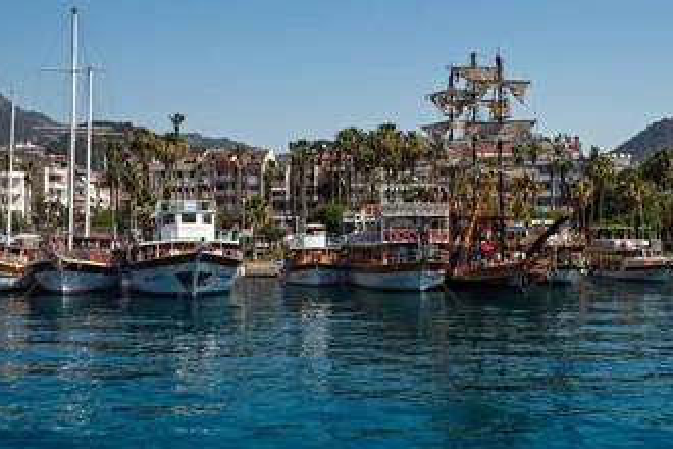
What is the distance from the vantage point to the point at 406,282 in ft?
245

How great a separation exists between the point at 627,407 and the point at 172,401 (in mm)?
13165

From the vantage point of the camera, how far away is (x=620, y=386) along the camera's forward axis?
29.6m

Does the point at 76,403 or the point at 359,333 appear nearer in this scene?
the point at 76,403

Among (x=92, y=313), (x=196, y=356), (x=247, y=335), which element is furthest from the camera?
(x=92, y=313)

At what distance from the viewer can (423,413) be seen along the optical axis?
2558 centimetres

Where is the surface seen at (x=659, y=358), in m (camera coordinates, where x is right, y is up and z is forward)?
(12.73, -5.27, 36.24)

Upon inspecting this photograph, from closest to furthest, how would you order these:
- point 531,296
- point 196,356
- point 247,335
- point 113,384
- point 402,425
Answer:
1. point 402,425
2. point 113,384
3. point 196,356
4. point 247,335
5. point 531,296

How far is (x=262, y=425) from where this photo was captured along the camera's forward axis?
24.2 metres

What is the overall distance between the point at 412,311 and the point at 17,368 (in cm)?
2970

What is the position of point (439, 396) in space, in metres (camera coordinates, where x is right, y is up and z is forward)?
(3.13, -5.23, 28.16)

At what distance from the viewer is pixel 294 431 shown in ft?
76.5

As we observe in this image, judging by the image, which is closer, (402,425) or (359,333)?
(402,425)

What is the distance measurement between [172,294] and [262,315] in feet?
43.4

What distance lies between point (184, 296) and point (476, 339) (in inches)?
1182

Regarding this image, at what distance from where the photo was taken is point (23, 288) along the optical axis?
73.0m

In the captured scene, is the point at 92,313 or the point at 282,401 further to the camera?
the point at 92,313

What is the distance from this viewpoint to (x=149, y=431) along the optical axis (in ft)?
77.5

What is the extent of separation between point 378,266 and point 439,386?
4725 centimetres

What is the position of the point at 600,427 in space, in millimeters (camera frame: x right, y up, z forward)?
(6698, -5151, 23414)

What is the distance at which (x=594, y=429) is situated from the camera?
2320 centimetres

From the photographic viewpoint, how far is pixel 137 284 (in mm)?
69943

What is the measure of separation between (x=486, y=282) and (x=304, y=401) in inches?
1935
